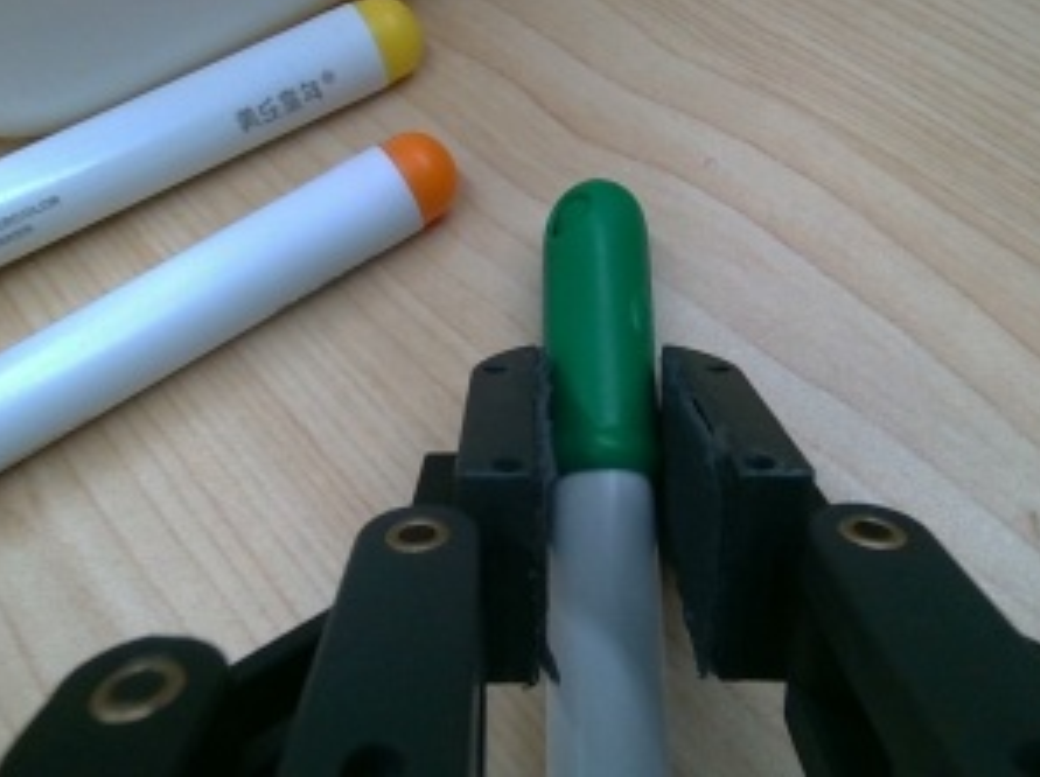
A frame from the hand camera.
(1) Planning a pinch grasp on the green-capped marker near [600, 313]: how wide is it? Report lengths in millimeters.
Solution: around 14 mm
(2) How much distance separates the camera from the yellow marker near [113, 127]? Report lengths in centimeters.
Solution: around 12.2 cm
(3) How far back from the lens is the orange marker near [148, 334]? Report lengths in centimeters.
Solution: around 10.7 cm
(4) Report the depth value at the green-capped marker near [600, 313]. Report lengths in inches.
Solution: around 3.7 in
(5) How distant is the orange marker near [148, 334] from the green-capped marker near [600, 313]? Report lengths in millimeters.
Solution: around 64 mm
